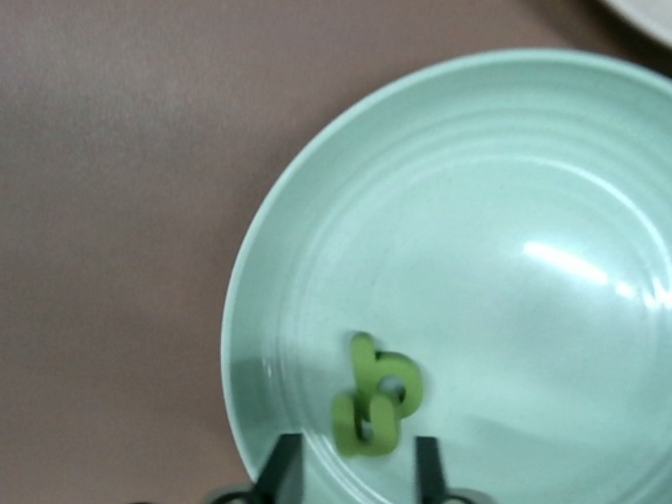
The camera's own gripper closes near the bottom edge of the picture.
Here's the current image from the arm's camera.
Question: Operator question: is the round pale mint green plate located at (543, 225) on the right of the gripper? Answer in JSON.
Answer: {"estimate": true}

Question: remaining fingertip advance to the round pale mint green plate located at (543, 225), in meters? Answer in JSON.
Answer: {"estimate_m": 0.028}

